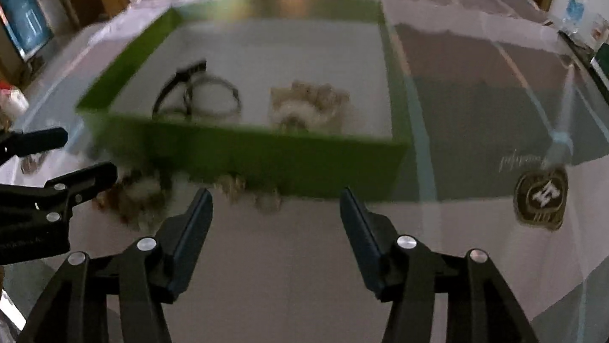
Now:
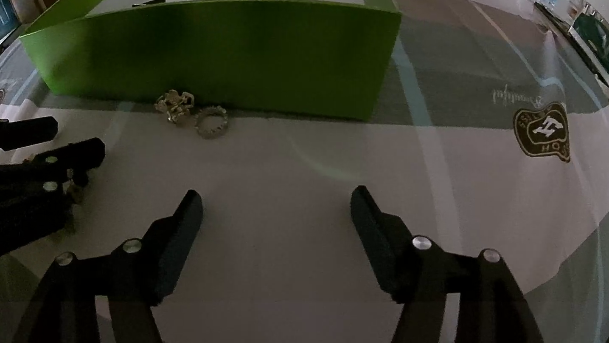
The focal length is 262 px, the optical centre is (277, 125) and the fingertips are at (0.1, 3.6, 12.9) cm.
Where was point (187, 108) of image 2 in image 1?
[240, 188]
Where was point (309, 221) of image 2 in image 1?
[330, 278]
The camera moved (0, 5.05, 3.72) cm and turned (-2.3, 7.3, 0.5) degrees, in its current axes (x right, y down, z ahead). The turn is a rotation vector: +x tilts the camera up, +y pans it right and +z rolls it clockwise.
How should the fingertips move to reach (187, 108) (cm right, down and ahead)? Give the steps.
In image 1: (240, 188)
Lens distortion: small
With the camera's turn undone = (240, 188) rotated by (2.3, -7.3, -0.5) degrees = (206, 179)
Parallax in y = 179 - 108 = 71 px
Pixels from centre = 179 - 125 = 54 px
Depth = (focal length * move down - pixels from centre * move ahead) / parallax = (262 * 5.05 - 54 * 3.72) / 71 = (1323.1 - 200.88) / 71 = 1122.22 / 71 = 15.8 cm
Right of the camera ~ -5.7 cm
Down from the camera ~ -1.1 cm
Offset = (right, down, depth) - fingertips = (-5.7, -1.1, 15.8) - (0.1, 3.6, 12.9) = (-5.8, -4.7, 2.9) cm
Between the fingers? no
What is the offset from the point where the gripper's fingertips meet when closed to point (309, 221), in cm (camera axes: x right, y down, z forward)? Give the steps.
In image 1: (330, 278)
Lens distortion: too large to triangulate
Depth ~ 11.5 cm
Right of the camera ~ 1.5 cm
Down from the camera ~ 4.4 cm
Offset = (right, down, depth) - fingertips = (1.5, 4.4, 11.5) - (0.1, 3.6, 12.9) = (1.4, 0.8, -1.4) cm
Between the fingers? yes
